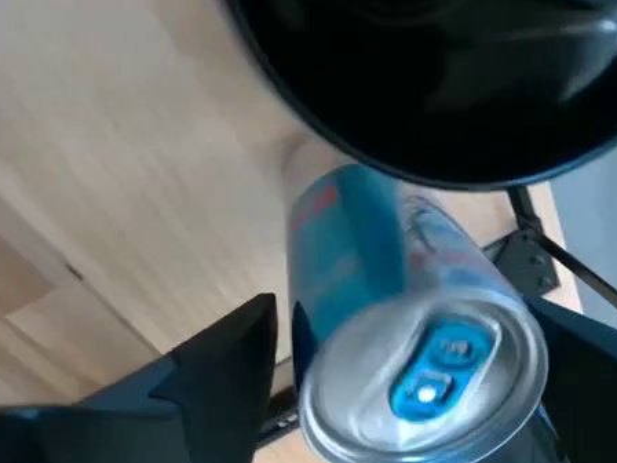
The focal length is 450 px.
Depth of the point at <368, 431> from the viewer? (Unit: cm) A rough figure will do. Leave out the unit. 9
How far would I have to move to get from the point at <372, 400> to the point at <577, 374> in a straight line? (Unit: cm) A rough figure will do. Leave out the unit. 4
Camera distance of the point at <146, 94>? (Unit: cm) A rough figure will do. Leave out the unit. 19
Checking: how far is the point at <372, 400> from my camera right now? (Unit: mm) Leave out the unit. 84
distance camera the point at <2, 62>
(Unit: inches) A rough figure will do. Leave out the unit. 7
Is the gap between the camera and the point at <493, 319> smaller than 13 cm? yes
